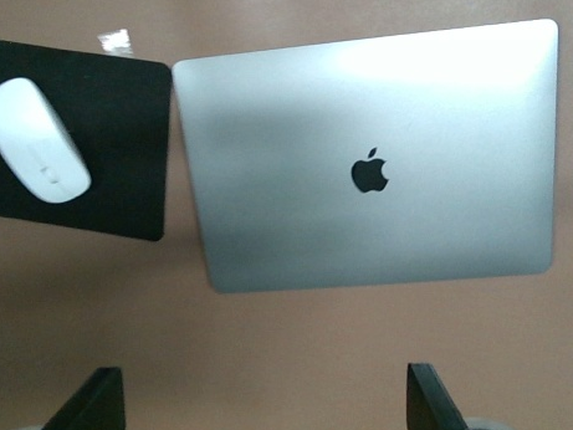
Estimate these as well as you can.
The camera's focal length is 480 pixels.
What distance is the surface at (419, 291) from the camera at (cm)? Close to 44.0 cm.
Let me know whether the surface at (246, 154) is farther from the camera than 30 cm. yes
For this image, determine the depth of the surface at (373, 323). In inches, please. 17.9 in or so.
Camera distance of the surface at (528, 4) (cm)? Depth: 35.4 cm.
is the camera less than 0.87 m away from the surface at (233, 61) yes
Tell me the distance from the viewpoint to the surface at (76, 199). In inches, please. Looks like 17.6 in.
